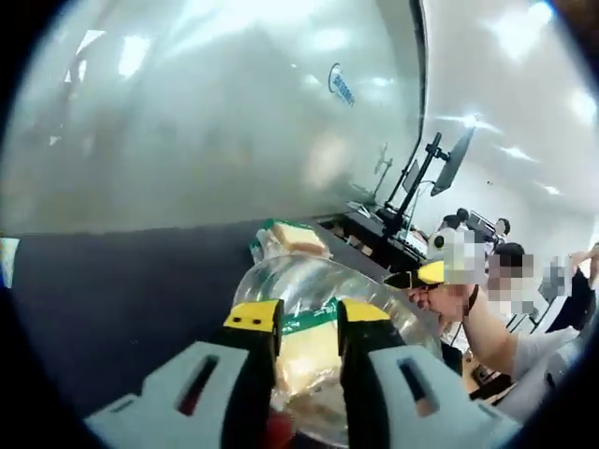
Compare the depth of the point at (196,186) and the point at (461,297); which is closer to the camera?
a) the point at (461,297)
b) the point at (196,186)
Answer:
a
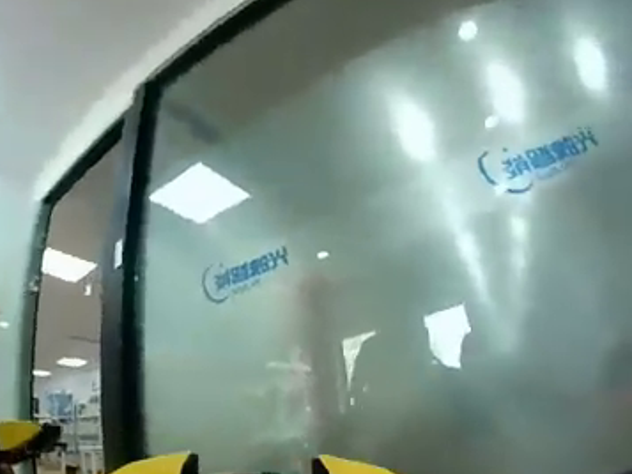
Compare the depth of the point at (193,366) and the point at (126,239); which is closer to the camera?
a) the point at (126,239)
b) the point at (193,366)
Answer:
b
